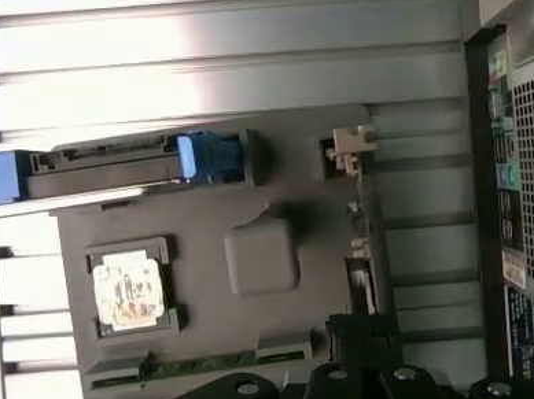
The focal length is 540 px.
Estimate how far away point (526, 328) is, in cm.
35.3
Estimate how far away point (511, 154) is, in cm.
32.4
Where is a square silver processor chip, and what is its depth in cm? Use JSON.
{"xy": [128, 287], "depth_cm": 34.7}
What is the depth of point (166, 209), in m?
0.361
